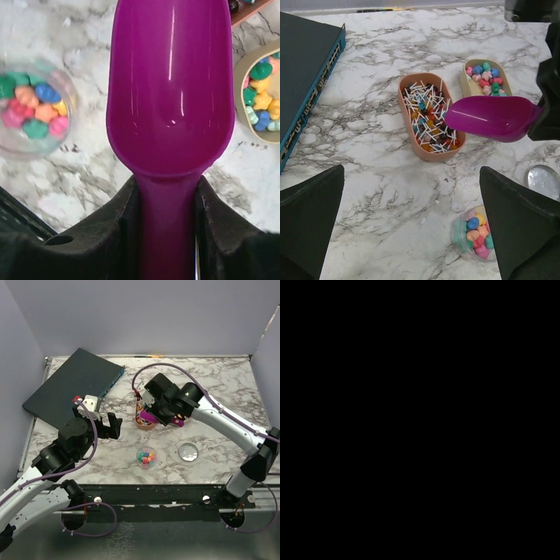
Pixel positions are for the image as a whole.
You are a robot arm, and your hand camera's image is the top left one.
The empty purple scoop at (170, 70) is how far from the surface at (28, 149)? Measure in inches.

9.6 in

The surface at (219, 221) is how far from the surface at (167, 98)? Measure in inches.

3.1 in

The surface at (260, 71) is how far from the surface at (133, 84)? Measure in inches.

7.8 in

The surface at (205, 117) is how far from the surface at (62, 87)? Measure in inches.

8.3 in

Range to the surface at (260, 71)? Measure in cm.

29.4 cm

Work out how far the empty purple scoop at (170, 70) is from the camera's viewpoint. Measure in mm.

152 mm

